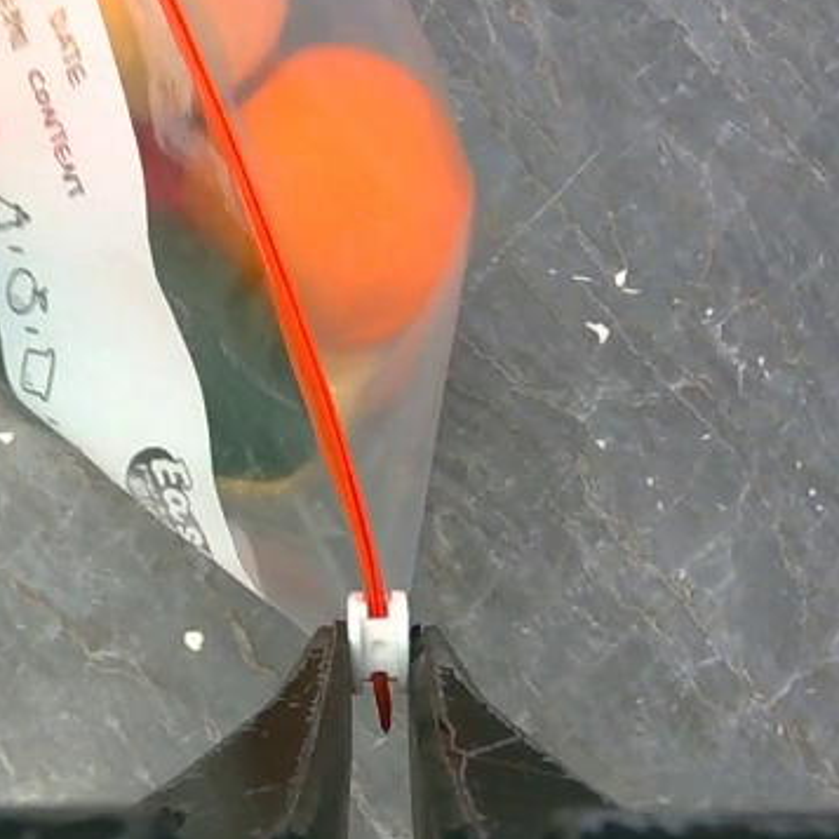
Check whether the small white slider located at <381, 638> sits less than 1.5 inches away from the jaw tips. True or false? True.
